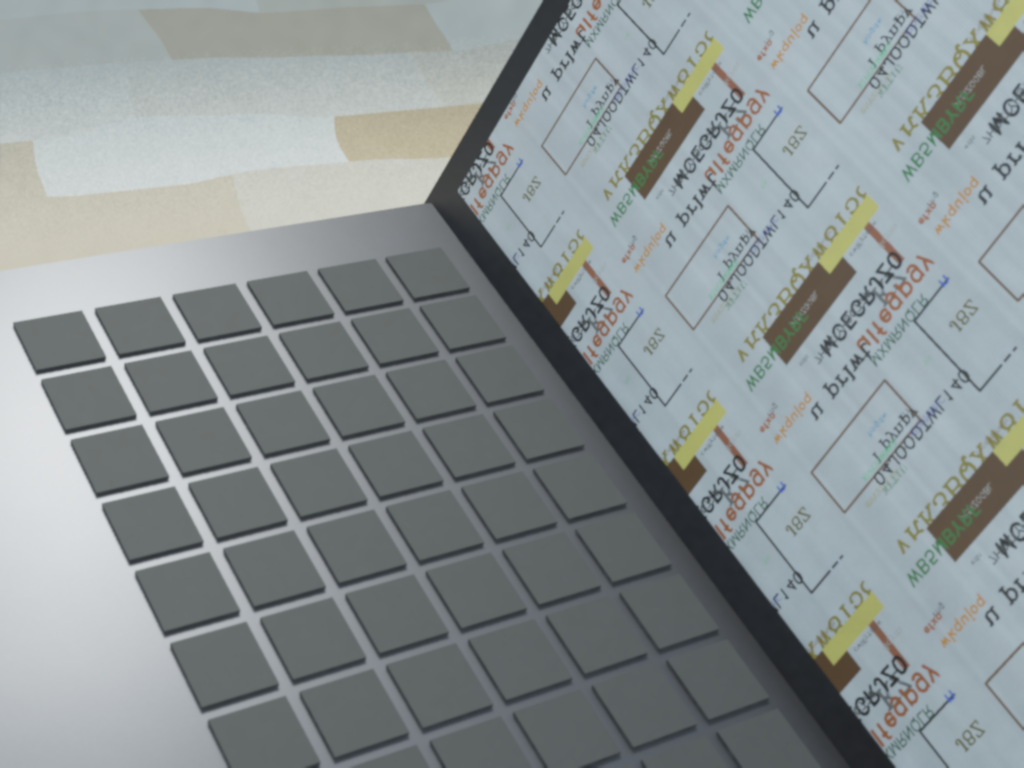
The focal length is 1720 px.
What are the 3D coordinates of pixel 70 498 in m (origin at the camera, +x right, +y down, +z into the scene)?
(-0.091, 0.024, 0.355)

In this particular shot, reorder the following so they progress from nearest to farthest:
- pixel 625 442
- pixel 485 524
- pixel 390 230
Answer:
pixel 485 524 → pixel 625 442 → pixel 390 230

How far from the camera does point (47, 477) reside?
0.358m

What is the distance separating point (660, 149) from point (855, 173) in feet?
0.182

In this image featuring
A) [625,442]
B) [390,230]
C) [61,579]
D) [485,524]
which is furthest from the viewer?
[390,230]

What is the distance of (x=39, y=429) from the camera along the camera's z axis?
367 mm

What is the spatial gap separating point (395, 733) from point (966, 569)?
11.5 cm

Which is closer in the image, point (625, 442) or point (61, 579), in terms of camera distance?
point (61, 579)

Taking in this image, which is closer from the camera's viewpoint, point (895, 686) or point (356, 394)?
point (895, 686)

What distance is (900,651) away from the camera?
34.3 cm

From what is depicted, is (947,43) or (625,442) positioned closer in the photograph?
(947,43)

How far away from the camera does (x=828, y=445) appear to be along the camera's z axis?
358 mm

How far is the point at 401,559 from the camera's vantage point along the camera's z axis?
14.27 inches

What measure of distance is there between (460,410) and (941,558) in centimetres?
11.8

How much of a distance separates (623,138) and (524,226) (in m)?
0.038

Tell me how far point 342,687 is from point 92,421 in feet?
0.277

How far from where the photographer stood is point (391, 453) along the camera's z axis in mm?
384

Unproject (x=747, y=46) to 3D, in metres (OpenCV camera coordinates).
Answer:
(0.052, -0.074, 0.379)

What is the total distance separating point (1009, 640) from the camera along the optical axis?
1.069ft

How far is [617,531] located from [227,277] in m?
0.114

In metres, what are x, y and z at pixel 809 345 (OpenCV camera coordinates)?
(0.063, -0.008, 0.363)

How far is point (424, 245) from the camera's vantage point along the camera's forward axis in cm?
44.3

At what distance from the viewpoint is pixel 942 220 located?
341 mm
